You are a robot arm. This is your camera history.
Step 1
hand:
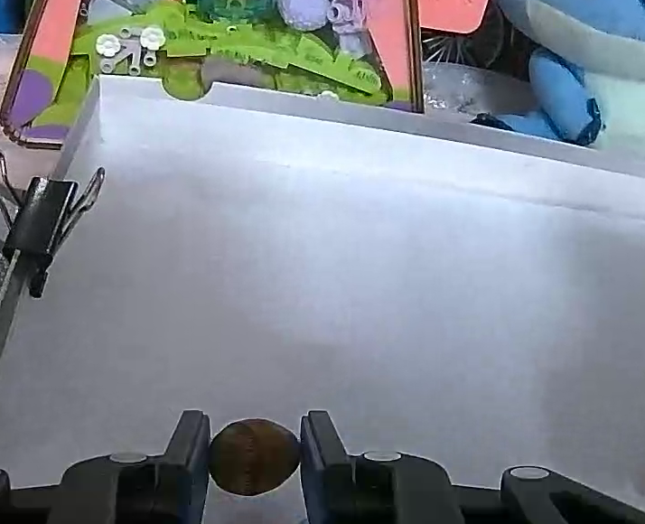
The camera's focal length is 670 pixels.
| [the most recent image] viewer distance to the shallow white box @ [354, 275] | 24 centimetres |
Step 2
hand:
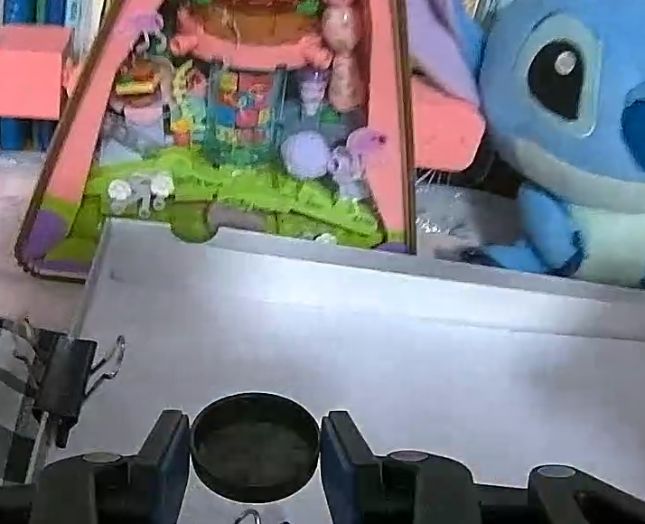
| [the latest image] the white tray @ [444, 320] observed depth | 31 centimetres |
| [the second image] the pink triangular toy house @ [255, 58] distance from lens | 26 centimetres |
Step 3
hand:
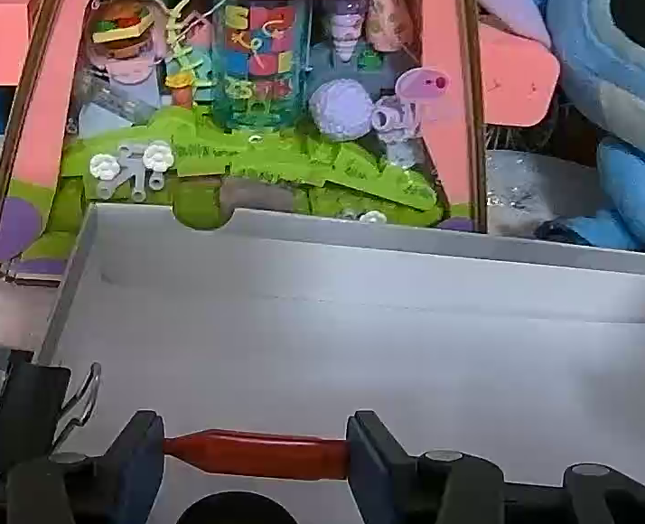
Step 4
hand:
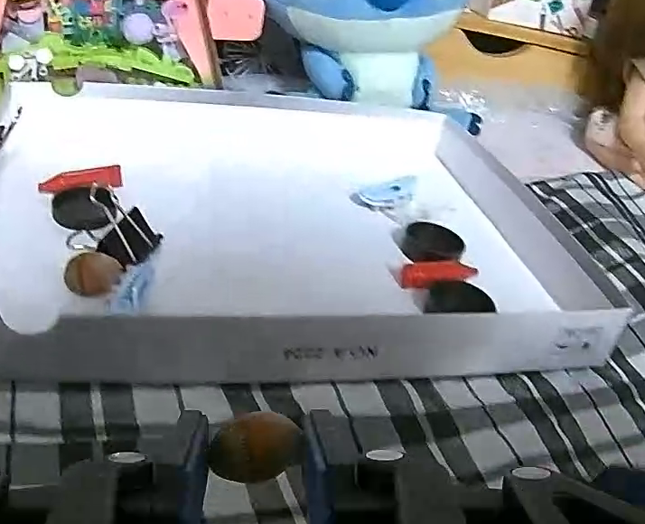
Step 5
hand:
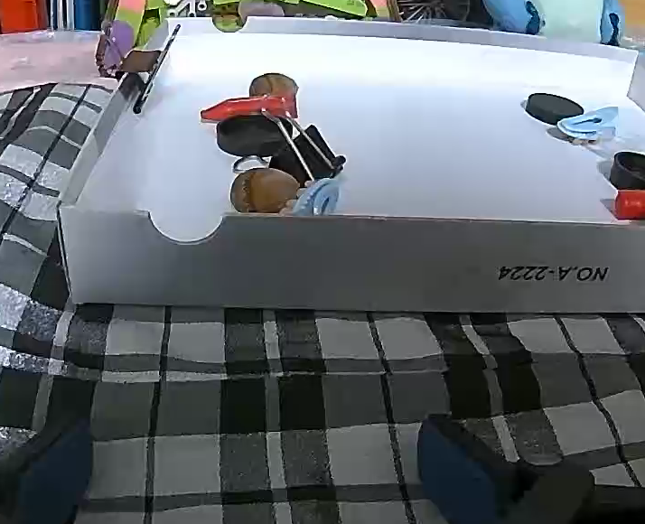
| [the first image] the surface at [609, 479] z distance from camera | 20 centimetres |
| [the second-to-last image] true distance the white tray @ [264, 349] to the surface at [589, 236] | 26 centimetres |
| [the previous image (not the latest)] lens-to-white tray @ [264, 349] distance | 24 centimetres |
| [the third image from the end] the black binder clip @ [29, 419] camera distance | 14 centimetres |
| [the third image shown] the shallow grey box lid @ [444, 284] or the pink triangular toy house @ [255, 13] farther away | The shallow grey box lid |
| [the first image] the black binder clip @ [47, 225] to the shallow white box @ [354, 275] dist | 11 centimetres |
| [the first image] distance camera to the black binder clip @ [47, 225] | 19 centimetres |
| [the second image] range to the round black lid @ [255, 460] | 16 centimetres |
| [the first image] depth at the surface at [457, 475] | 19 centimetres |
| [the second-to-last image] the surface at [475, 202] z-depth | 43 centimetres |
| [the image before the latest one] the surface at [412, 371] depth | 27 centimetres |
